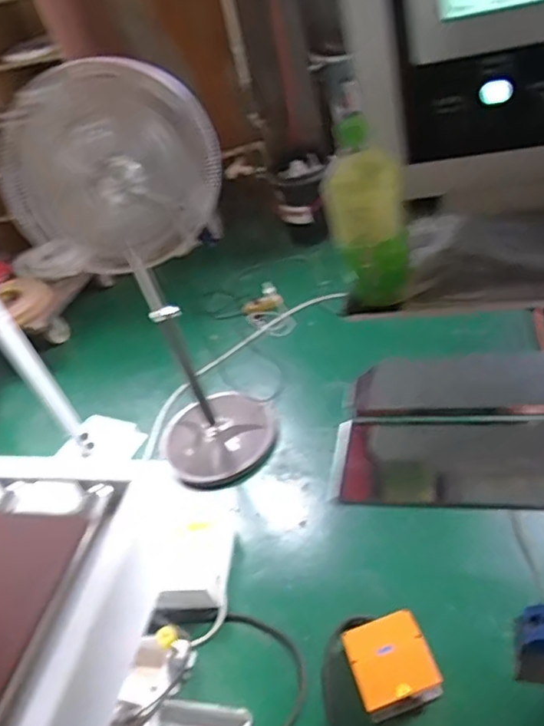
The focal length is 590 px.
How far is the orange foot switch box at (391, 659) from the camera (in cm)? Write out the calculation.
Opposite edges: (375, 618), (410, 710)
Physical size ≈ 23.7 cm
Apparent size = √((410 - 375)² + (710 - 618)²) = 98 px
Depth = focal length × physical size / apparent size = 590 × 23.7 / 98 = 142.7 cm
